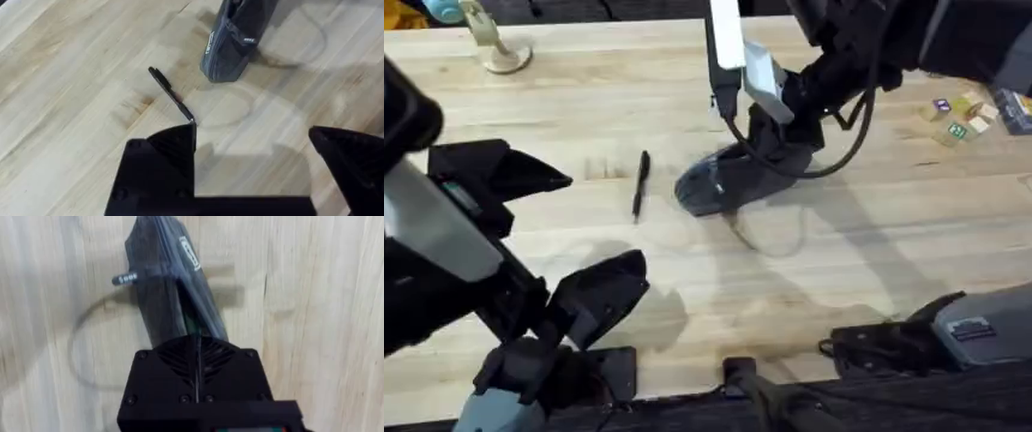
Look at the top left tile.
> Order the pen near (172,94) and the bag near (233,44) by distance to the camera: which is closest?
The bag
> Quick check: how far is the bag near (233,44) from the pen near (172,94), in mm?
Approx. 140 mm
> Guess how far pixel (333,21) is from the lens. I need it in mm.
Approx. 454 mm
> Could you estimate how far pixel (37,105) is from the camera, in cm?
Approx. 48.1 cm
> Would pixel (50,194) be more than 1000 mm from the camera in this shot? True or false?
False
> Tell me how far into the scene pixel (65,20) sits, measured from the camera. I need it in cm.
Approx. 51.6 cm
